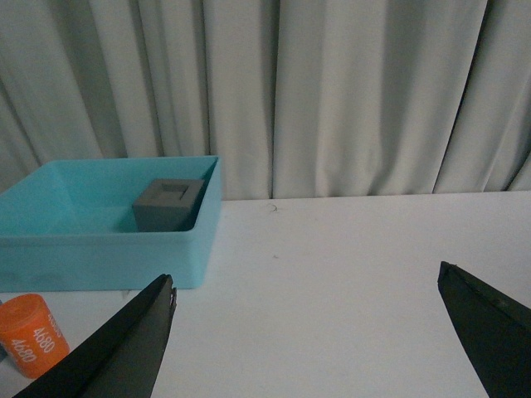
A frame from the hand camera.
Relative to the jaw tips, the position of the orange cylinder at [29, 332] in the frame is lower.
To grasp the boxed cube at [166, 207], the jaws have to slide left.
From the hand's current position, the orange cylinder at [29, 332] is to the left.
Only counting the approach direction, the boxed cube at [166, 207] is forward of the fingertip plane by 33.8 centimetres.
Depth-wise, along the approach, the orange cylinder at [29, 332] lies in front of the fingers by 13.6 centimetres.
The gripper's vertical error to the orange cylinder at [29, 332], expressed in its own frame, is 19.9 centimetres down.
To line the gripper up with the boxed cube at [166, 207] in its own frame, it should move 15.5 centimetres left and 17.8 centimetres down.
